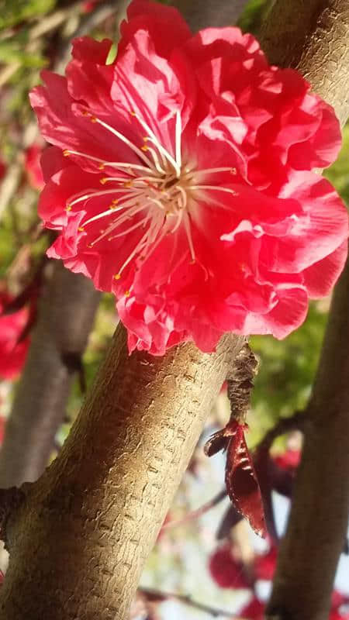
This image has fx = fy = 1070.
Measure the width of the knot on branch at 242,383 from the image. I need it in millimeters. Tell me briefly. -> 4 mm or so.
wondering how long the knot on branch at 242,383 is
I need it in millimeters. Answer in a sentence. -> It's about 12 mm long.
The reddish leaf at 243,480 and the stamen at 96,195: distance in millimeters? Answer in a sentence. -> My estimate is 47 mm.
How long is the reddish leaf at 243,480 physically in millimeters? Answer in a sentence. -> That's around 17 mm.
